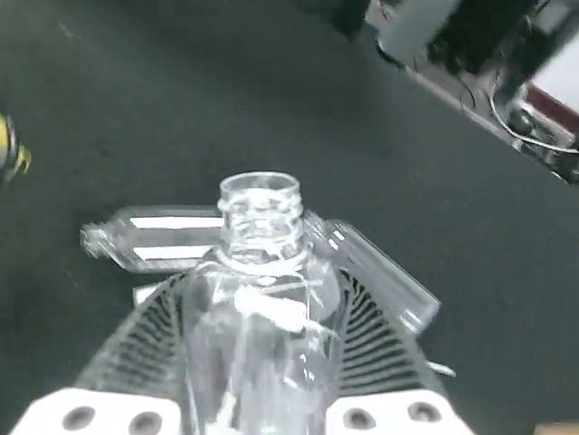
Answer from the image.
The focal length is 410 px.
What's the depth of the surface at (42,295) in this frame? Roughly is fine. Answer in a sentence.

It's roughly 27 cm from the lens.

Quick one: the surface at (519,173) or the surface at (99,333), which is farther out from the camera? Answer in a sentence.

That's the surface at (519,173).

From this vantage point, how far off is the surface at (98,310)? Roughly is fine. Tell me briefly.

Roughly 27 cm.

Which is at less depth: the surface at (117,86) or the surface at (127,219)? Answer in a sentence.

The closer one is the surface at (127,219).

What's the z-distance of the surface at (544,278) from the camera? Roughly is fine. Tell me briefly.

Roughly 34 cm.

Compute the norm of the vector from the surface at (99,333) to the surface at (127,219). Roughly is fine. Tell me briefly.

Somewhere around 7 cm.

